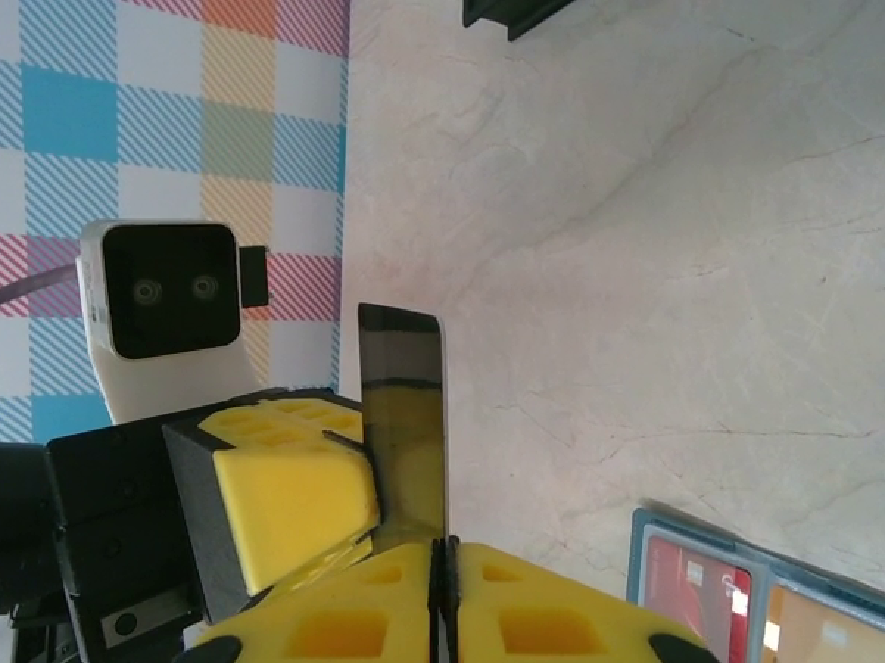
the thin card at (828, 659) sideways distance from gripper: Right: 160 millimetres
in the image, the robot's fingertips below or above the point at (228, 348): Below
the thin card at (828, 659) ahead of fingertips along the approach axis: 89 millimetres
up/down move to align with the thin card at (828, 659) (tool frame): Down: 144 millimetres
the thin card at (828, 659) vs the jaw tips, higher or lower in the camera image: Lower
